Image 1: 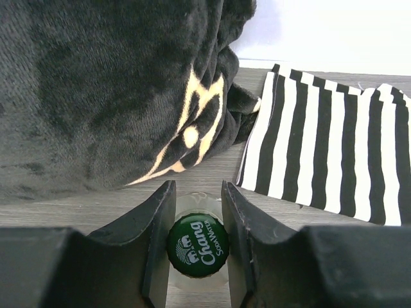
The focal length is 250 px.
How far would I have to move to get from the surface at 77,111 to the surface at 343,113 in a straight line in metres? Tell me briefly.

Estimated: 0.364 m.

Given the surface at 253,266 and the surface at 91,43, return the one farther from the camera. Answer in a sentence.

The farther one is the surface at 91,43.

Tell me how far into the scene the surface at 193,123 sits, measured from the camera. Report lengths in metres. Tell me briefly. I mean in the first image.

0.265 m.

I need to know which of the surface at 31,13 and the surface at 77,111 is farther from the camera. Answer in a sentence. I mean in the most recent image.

The surface at 77,111 is further.

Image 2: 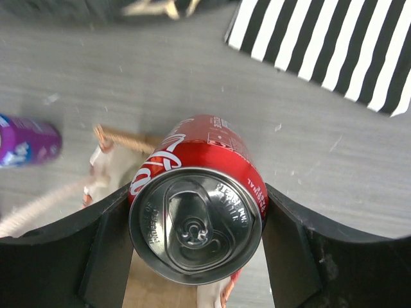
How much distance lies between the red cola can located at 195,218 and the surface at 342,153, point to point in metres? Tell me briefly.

Roughly 0.358 m.

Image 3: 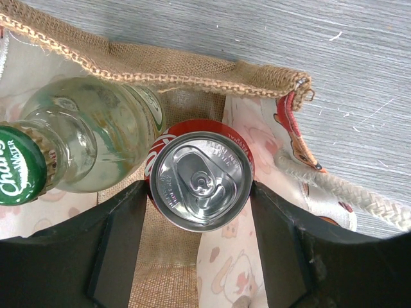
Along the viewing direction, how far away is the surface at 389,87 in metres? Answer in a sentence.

The depth is 0.236 m.

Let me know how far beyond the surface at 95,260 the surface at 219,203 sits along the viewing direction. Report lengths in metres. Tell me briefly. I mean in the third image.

Looks like 0.051 m.

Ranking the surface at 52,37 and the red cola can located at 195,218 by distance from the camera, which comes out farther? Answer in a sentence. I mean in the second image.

The surface at 52,37 sits farther back.

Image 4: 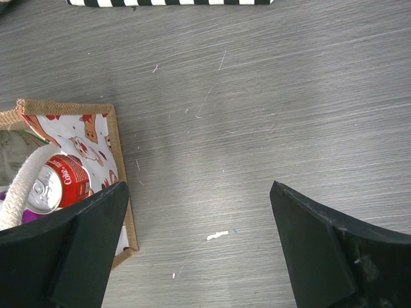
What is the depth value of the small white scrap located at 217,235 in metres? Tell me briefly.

0.355 m, roughly.

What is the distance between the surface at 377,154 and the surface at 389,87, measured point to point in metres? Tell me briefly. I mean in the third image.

Straight line: 0.065 m.

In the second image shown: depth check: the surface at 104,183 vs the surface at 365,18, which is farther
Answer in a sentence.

The surface at 365,18 sits farther back.

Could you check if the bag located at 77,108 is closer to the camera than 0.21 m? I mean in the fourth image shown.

no

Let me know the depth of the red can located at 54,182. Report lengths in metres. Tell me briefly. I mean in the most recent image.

About 0.256 m.

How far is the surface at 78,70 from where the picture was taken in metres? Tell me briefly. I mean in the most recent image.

Around 0.363 m.

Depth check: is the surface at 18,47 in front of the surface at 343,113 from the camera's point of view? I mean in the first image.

yes

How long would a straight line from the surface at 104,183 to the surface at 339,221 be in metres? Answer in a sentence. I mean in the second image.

I'd say 0.346 m.

